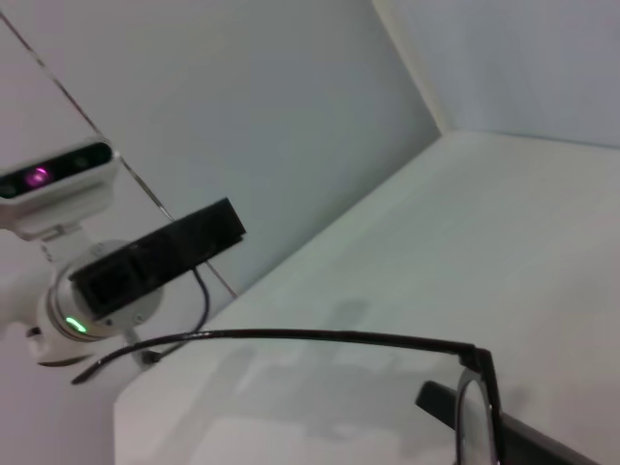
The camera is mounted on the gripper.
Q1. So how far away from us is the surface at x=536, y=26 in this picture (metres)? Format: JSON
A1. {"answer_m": 0.55}

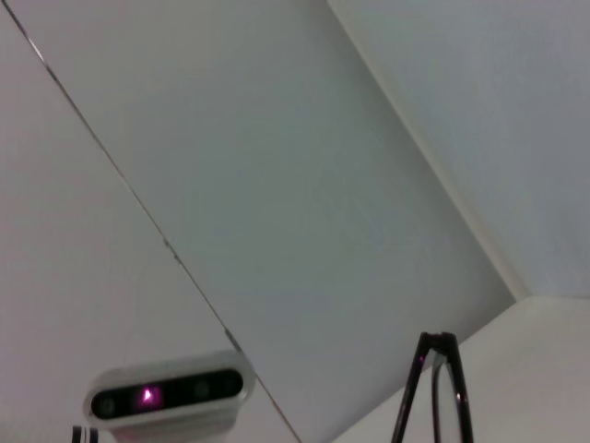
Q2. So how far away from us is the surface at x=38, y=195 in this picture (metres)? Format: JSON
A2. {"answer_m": 0.64}

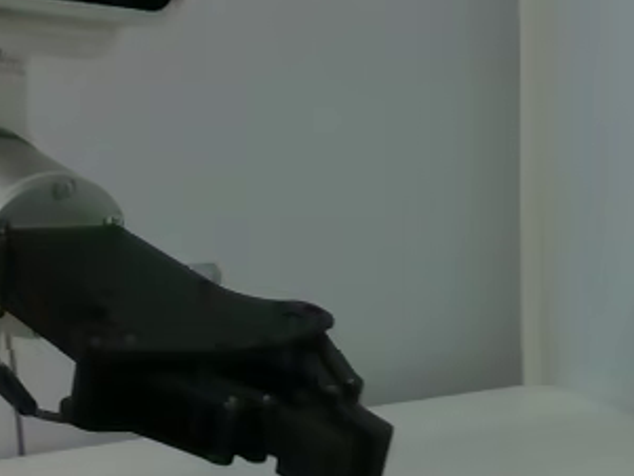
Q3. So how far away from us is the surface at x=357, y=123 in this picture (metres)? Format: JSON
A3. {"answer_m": 0.87}

